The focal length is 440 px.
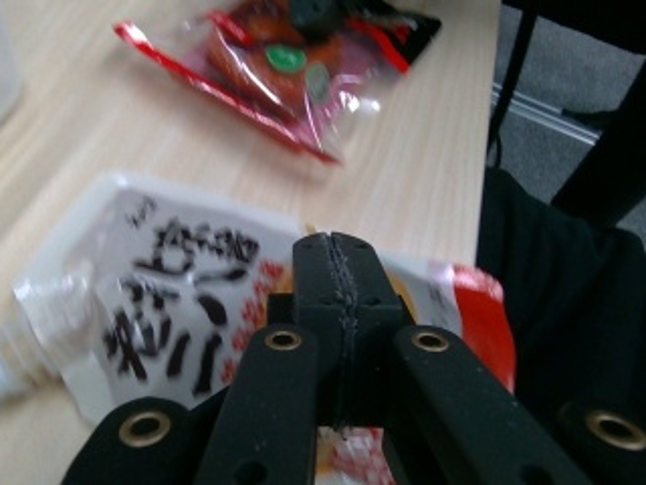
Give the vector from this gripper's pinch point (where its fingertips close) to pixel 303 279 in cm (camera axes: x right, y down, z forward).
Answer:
(-0.5, 0.0, -2.5)

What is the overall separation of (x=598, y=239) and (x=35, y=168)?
0.330 meters

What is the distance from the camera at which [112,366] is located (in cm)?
12.6

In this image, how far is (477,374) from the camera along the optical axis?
6.4cm

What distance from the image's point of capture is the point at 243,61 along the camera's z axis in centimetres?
18.3

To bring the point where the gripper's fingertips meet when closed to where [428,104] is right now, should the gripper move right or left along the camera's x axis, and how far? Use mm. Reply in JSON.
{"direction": "right", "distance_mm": 53}

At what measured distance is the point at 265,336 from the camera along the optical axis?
71mm

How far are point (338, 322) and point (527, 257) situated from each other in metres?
0.246

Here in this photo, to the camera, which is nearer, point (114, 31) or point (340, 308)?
point (340, 308)

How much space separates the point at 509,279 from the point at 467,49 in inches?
5.49

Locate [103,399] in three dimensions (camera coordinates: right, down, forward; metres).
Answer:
(-0.066, 0.047, 0.127)

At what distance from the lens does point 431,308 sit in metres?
0.153

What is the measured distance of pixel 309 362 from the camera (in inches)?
2.57

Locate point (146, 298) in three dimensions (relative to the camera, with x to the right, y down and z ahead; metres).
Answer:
(-0.054, 0.017, 0.130)

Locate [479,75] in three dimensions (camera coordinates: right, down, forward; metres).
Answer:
(0.087, -0.093, 0.252)

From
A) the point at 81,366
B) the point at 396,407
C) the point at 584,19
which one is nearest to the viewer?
the point at 396,407

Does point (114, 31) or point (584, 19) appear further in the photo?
point (584, 19)

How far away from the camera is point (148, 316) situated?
12.9 cm

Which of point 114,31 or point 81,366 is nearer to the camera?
point 81,366

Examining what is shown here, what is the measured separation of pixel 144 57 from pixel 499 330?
193 mm

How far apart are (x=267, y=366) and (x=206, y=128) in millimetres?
150

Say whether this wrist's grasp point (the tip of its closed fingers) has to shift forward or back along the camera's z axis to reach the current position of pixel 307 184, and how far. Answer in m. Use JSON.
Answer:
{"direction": "forward", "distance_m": 0.074}

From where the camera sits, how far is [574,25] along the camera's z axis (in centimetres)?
136.9

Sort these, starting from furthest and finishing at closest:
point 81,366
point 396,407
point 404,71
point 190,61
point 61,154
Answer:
point 404,71
point 190,61
point 61,154
point 81,366
point 396,407

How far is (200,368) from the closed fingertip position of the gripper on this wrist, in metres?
0.051

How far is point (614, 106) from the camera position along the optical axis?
4.710 ft

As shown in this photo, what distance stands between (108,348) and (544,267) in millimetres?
256
